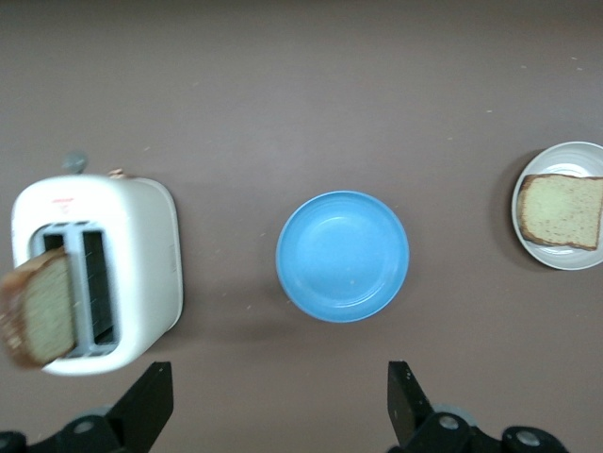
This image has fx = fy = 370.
- Report x, y, z in centimetres for the white toaster, relative to the camera, with axes x forward, y right, z up.
= (39.2, -20.5, 0.7)
